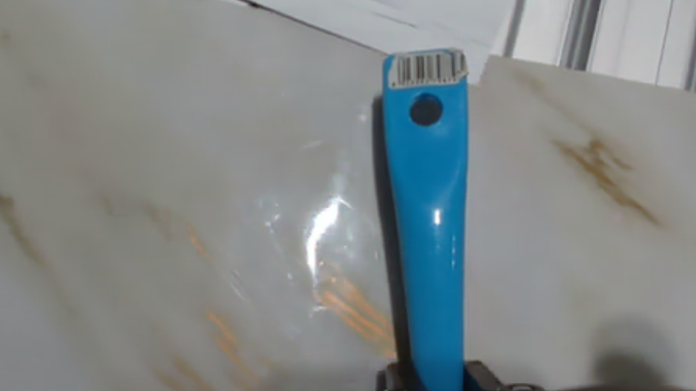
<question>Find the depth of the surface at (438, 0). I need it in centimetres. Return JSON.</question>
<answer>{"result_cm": 25.5}</answer>
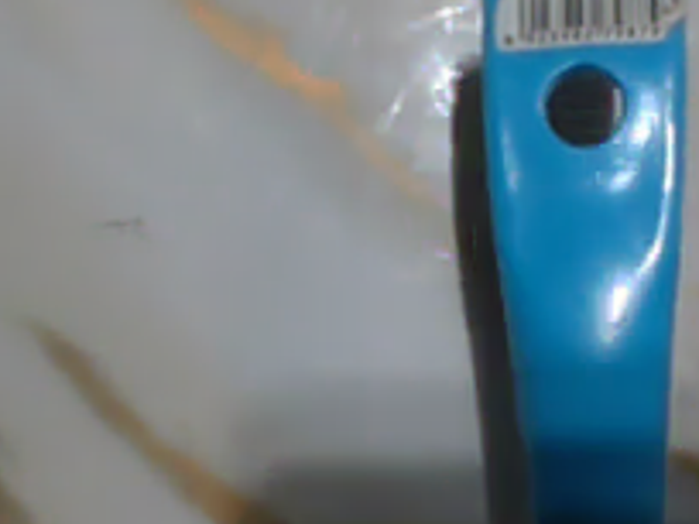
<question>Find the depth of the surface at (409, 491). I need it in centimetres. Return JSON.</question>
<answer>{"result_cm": 23.6}</answer>
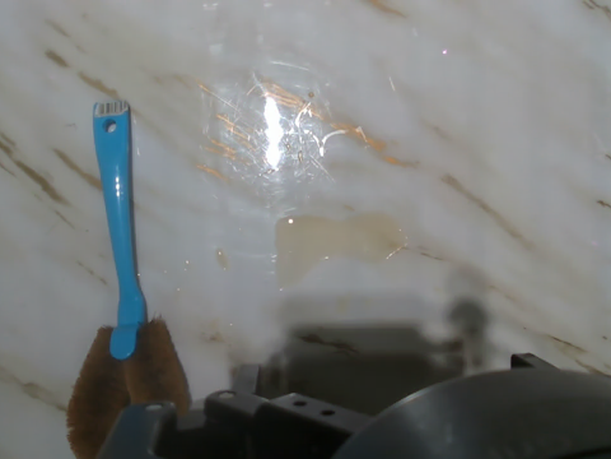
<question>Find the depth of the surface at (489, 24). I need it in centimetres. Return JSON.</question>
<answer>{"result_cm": 42.7}</answer>
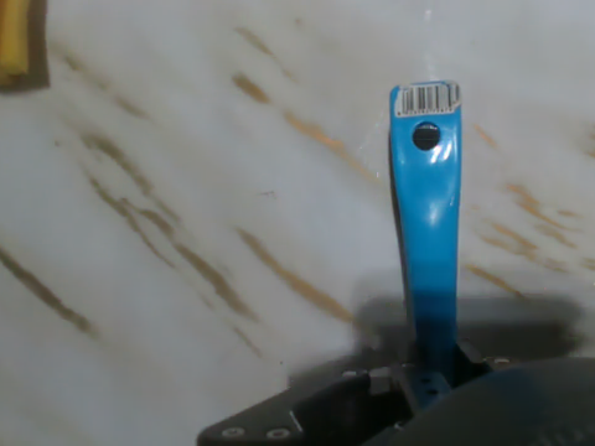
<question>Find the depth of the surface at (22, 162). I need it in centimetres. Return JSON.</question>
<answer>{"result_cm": 28.0}</answer>
